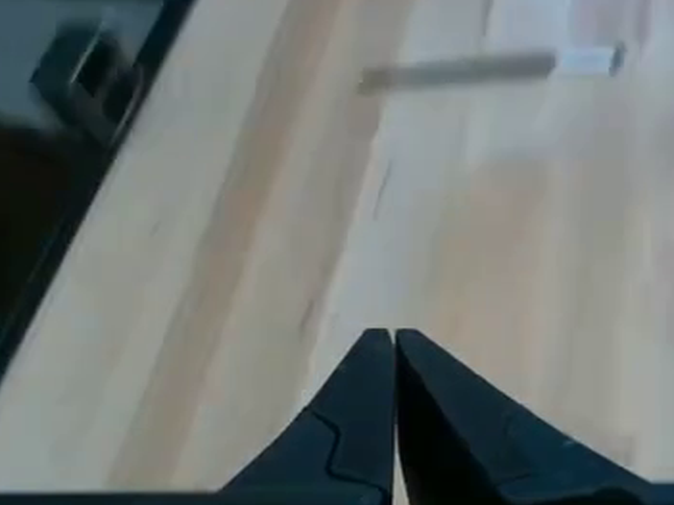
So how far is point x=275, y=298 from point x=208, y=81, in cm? around 15.0 cm
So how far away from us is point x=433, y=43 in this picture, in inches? around 14.0 in
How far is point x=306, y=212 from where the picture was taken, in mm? around 313 mm
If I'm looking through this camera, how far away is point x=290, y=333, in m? around 0.283 m
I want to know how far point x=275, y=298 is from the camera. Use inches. around 11.5 in
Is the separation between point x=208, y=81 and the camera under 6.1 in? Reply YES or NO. NO
